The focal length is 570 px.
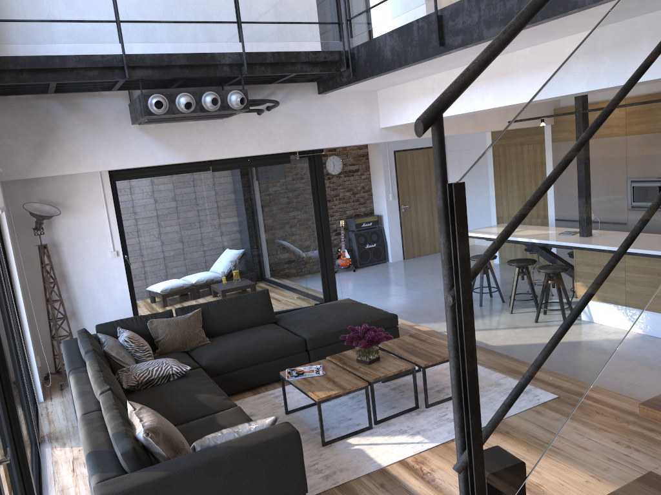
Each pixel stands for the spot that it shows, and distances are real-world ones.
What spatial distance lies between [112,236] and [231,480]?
4.01 metres

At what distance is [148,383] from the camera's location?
4319 mm

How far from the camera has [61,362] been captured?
222 inches

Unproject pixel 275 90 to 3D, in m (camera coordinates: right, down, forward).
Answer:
(-0.61, -1.85, 6.37)

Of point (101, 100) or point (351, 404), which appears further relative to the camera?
point (101, 100)

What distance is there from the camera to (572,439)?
12.0 ft

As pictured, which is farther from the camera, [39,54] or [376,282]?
[376,282]

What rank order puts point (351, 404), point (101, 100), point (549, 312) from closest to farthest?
point (549, 312) < point (351, 404) < point (101, 100)

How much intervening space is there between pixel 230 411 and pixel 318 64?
3.67m

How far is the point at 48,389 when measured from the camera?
562cm

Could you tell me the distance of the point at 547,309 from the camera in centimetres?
124

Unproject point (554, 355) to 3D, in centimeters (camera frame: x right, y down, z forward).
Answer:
(49, 22, 127)

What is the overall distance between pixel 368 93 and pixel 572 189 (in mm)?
5969

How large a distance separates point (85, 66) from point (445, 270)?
15.1 ft

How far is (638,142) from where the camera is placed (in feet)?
4.35

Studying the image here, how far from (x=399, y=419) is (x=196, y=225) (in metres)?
3.99

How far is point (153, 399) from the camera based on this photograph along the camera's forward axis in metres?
4.09

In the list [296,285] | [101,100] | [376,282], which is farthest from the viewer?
[376,282]

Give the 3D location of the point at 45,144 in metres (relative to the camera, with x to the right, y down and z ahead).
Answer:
(-2.67, -1.05, 5.37)

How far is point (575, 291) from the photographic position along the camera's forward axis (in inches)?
50.3

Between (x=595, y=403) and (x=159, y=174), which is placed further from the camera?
(x=159, y=174)

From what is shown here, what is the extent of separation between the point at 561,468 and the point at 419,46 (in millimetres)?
3454

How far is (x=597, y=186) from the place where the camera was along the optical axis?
128 cm
